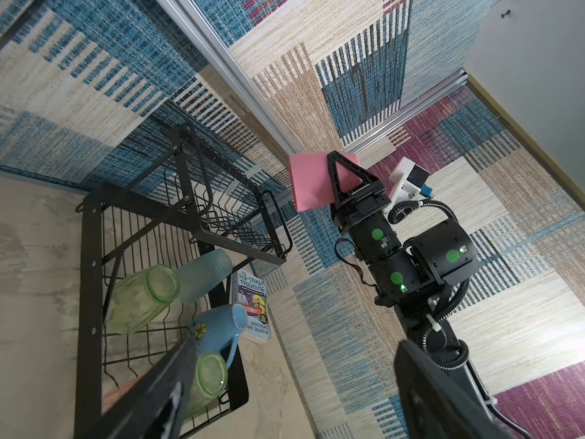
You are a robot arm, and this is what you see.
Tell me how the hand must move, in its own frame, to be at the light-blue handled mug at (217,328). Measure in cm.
It's 15.7 cm left, 32.0 cm down and 27.4 cm forward in the gripper's frame.

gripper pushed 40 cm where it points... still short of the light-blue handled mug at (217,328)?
No.

